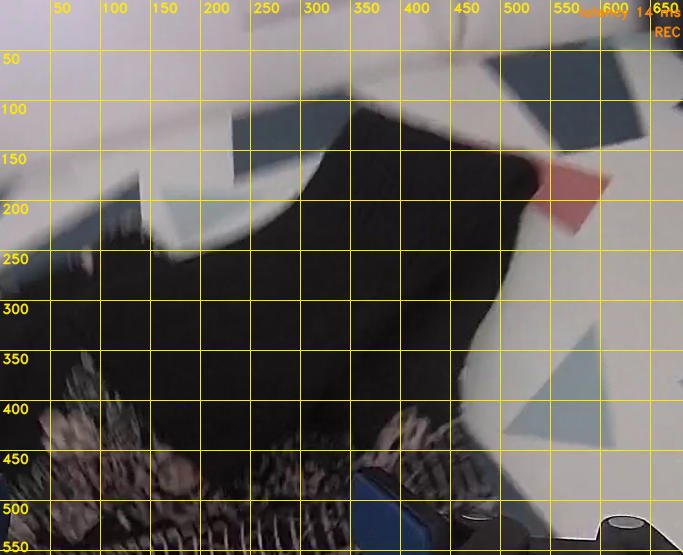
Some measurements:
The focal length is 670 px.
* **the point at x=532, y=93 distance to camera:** 43.2cm
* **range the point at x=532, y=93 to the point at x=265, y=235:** 21.3cm
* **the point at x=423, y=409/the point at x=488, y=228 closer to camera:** The point at x=423, y=409
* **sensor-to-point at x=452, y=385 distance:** 27.3cm
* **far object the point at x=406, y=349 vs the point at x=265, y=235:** The point at x=265, y=235
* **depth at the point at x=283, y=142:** 43.5cm
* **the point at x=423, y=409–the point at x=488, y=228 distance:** 9.8cm
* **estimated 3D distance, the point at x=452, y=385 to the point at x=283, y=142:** 22.4cm
